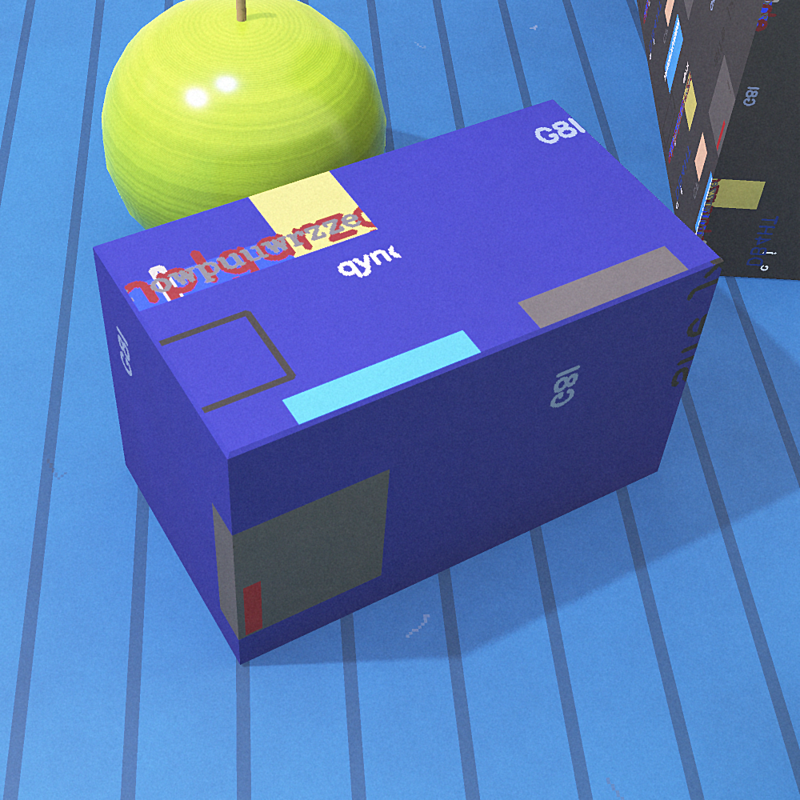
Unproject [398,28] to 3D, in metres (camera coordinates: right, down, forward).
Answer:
(-0.001, -0.128, 0.465)

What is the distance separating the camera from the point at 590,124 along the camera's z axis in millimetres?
434

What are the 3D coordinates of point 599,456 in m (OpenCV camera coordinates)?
(0.047, 0.013, 0.316)

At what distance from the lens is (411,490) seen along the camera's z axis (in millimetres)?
282

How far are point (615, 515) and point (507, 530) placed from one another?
3.0 cm

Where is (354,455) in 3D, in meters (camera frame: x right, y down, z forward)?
(-0.009, 0.011, 0.262)

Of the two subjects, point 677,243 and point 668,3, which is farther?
point 668,3

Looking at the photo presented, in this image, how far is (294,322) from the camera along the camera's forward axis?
0.265 metres

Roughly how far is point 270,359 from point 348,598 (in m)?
0.068

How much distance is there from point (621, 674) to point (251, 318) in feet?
0.378

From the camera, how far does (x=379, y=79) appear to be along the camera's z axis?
44.4 cm

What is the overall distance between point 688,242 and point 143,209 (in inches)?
5.58

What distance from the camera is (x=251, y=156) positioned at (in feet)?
1.082

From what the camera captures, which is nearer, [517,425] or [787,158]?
[517,425]

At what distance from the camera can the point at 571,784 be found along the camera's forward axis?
0.281 metres

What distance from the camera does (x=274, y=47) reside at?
1.095ft

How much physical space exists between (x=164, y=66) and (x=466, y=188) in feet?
0.294

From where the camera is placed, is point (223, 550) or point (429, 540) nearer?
point (223, 550)

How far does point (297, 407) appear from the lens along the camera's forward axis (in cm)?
25.0

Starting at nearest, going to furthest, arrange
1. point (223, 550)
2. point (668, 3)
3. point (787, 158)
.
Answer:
point (223, 550)
point (787, 158)
point (668, 3)

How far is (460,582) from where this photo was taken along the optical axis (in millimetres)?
313

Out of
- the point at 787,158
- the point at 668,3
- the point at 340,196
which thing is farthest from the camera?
the point at 668,3

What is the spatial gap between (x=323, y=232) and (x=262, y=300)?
0.95 inches
